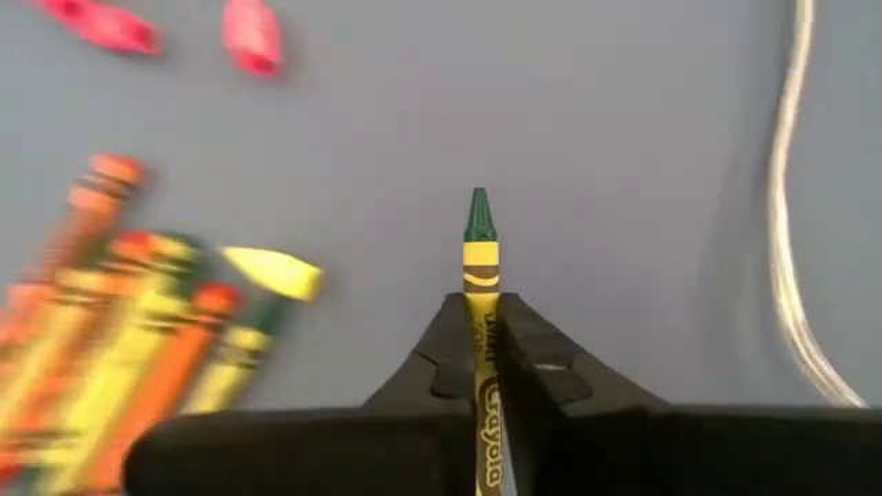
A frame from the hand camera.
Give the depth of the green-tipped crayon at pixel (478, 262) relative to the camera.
Approximately 10.4 centimetres.
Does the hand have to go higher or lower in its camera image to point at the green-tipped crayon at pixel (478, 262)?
Up.
